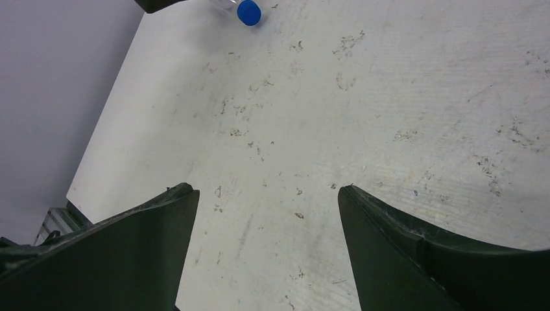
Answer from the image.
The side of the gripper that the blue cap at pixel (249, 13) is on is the left.
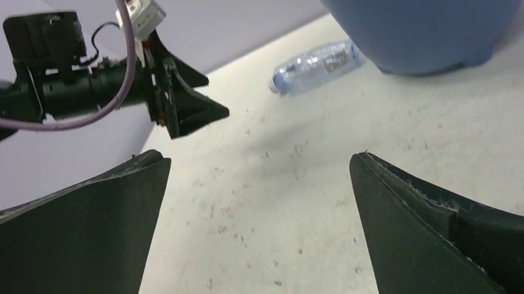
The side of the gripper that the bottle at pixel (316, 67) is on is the right.
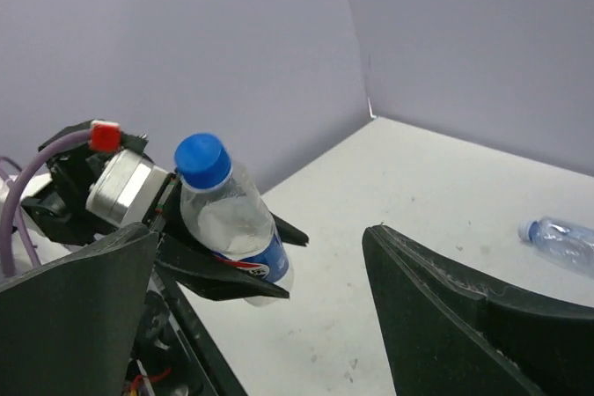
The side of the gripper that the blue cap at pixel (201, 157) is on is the left.
